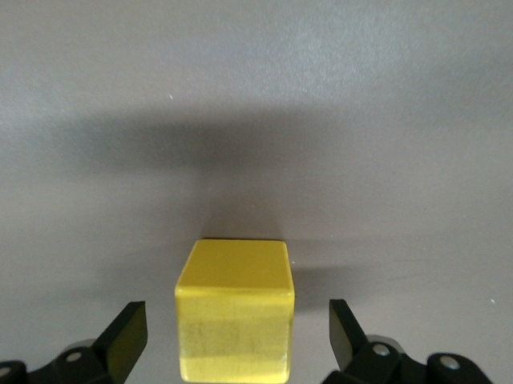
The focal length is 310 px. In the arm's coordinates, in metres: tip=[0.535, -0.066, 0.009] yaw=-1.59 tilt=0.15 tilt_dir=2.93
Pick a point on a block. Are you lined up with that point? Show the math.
Block: pixel (234, 319)
Spot straight below the gripper: (238, 305)
Gap right in the picture ≈ 0.002 m
Gap up in the picture ≈ 0.019 m, after correcting for the viewing angle (in raw pixels, the point is below the landing spot)
Picture right, in the arm's axes = (cos(yaw), sin(yaw)) = (cos(-1.59), sin(-1.59)) = (-0.019, -1.000)
Picture up, in the arm's axes = (-sin(yaw), cos(yaw)) = (1.000, -0.019)
Move = gap right × picture right + gap up × picture up = 0.002 × (-0.019, -1.000) + 0.019 × (1.000, -0.019) = (0.019, -0.002) m
New position = tip + move = (0.535, -0.066) + (0.019, -0.002) = (0.554, -0.068) m
Length of the move = √(0.019² + (-0.002)²) = 0.019 m
Lined up (within 0.02 m)? 0.019 < 0.02, so yes
